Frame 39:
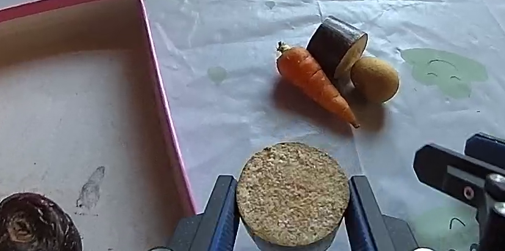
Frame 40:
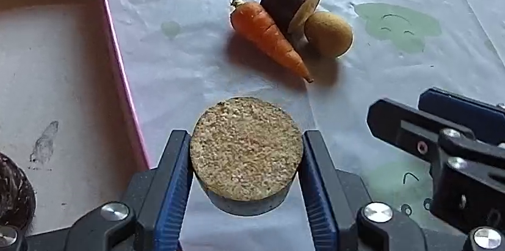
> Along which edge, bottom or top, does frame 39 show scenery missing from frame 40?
top
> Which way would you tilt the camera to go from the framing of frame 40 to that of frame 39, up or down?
up
